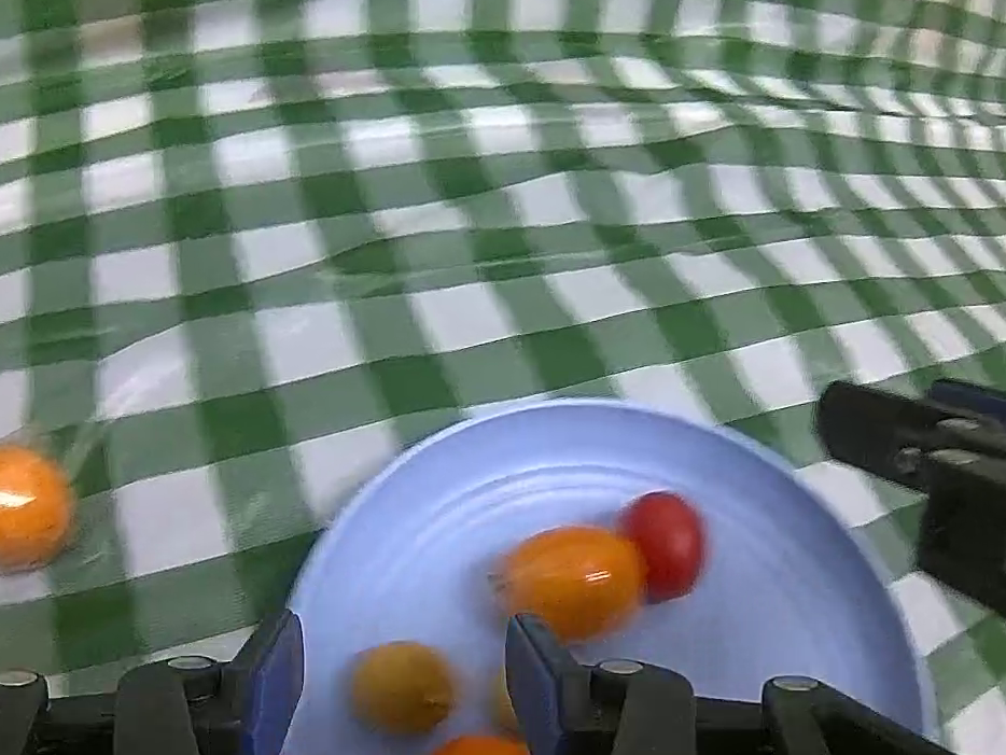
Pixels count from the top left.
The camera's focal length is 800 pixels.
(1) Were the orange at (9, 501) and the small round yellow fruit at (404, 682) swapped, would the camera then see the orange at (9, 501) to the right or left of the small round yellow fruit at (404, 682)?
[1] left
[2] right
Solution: [2]
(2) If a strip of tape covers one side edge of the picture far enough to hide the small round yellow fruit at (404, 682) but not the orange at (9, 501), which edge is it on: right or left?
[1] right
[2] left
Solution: [1]
